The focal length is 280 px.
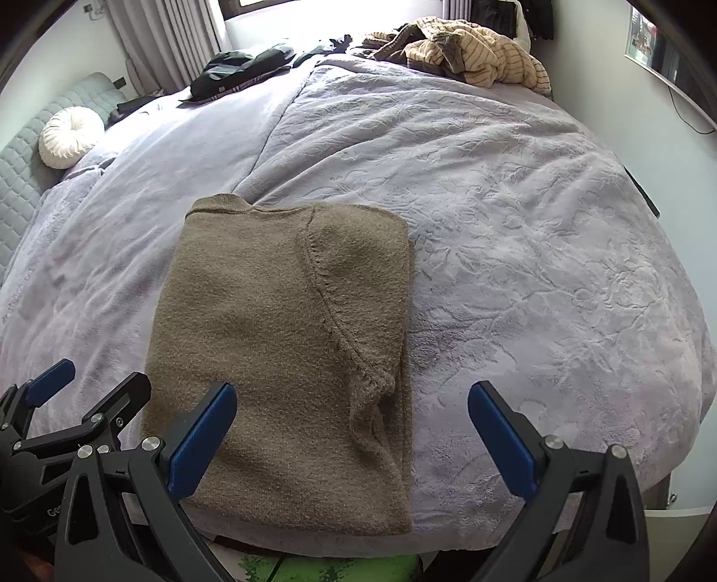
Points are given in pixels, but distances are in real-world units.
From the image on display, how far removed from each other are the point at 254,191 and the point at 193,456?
1.016 ft

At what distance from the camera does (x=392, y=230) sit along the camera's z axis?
227mm

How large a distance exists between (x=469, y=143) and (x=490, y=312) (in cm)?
27.0

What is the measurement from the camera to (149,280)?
255mm

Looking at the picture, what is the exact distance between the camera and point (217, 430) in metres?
0.087

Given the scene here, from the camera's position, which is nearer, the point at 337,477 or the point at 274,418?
the point at 337,477

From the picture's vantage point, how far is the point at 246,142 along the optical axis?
15.25 inches

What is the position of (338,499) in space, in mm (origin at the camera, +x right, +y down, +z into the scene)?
(-7, 103, 116)

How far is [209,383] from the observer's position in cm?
15.6

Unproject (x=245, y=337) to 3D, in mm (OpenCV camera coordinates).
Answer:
(-71, 23, 172)

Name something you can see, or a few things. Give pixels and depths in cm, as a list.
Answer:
- folded brown sweater [287,358]: 16.4 cm

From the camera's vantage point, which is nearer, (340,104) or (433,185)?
(433,185)

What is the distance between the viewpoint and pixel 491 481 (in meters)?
0.125

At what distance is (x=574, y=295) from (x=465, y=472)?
0.611ft

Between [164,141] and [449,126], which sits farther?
[164,141]

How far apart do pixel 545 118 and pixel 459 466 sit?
56.3 centimetres

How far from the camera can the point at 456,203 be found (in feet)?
0.860

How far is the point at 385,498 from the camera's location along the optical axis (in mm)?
115
